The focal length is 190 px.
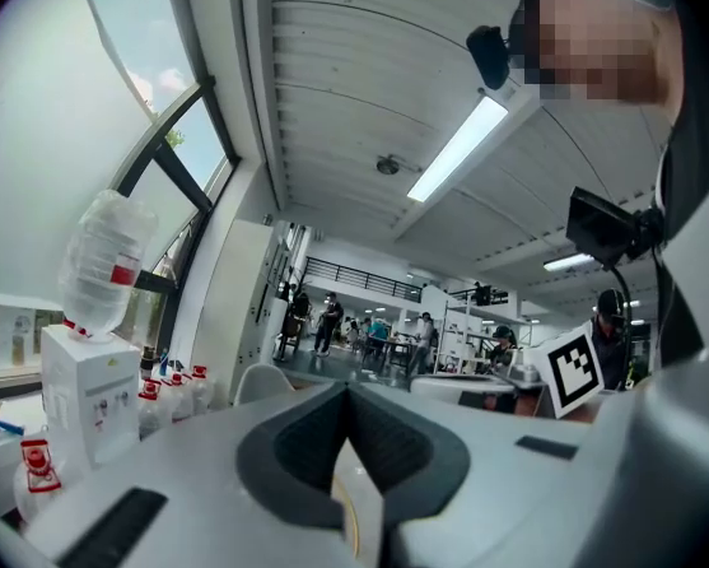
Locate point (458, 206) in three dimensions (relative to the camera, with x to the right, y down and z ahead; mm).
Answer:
(1372, -1020, 2271)

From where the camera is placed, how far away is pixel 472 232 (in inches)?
106.54

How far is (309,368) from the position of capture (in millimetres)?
3061

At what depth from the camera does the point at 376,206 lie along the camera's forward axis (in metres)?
2.73

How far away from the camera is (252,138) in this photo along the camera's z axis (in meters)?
1.45

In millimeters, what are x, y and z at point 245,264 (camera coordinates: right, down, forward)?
(-960, -179, 1544)

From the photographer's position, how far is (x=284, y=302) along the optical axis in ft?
8.36

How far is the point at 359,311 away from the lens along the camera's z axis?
4641mm

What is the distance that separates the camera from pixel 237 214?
164.1 cm

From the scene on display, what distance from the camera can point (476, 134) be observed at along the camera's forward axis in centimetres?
101.5

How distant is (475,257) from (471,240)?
0.71m

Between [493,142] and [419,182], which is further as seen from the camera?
[419,182]

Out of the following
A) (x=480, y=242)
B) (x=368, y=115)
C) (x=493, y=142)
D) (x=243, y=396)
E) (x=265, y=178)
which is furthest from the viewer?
(x=480, y=242)

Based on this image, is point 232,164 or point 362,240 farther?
point 362,240

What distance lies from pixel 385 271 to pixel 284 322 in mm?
2751

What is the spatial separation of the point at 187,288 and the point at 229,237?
59.9cm

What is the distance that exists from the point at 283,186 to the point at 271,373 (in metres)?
2.48

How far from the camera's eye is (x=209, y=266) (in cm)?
145.7

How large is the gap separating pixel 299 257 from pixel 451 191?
3.29 metres

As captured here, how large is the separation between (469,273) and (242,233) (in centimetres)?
388.5

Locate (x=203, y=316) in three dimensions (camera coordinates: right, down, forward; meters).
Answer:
(-1.299, 0.271, 1.374)

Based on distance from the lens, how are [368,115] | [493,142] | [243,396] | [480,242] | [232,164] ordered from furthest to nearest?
[480,242] > [232,164] > [368,115] > [493,142] > [243,396]

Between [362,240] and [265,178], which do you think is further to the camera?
[362,240]
